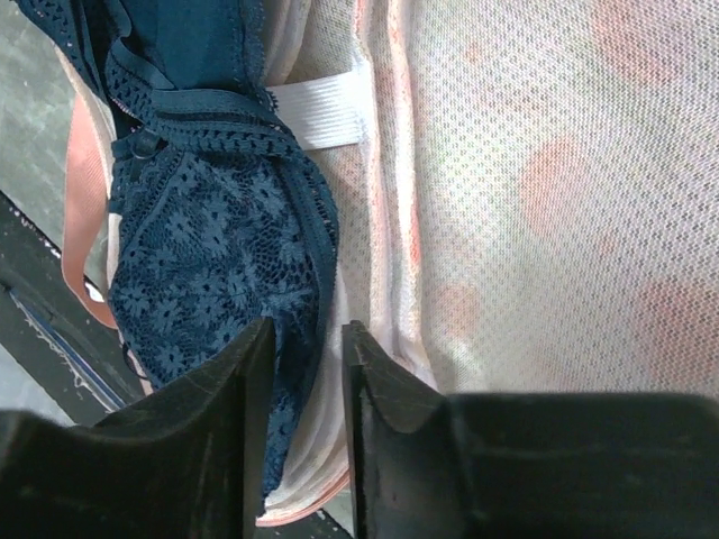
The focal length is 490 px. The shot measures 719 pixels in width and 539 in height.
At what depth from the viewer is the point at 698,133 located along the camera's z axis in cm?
14.4

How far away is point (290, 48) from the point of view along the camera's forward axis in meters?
0.166

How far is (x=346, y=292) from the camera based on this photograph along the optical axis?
175 millimetres

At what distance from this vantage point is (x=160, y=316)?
0.656ft

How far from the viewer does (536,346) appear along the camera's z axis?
0.179 metres

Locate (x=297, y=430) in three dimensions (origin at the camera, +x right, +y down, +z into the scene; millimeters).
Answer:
(-23, 58, 175)

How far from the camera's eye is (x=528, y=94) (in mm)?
155

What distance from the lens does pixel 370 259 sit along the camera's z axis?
0.576 feet

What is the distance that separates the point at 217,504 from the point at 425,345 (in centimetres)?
12.8

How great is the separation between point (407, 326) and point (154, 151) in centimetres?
12.4

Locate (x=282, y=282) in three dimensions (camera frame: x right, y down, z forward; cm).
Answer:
(-2.7, 0.4, 16.5)

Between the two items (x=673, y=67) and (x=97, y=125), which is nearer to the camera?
(x=673, y=67)

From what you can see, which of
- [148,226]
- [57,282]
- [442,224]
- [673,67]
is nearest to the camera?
[673,67]

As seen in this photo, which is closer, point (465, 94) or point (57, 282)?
point (465, 94)

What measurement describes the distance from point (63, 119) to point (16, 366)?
0.687 feet

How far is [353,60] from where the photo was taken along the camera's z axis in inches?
6.34

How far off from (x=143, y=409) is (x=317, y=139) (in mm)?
116

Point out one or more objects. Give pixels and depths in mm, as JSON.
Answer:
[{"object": "white elastic strap", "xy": [325, 112], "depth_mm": 166}]
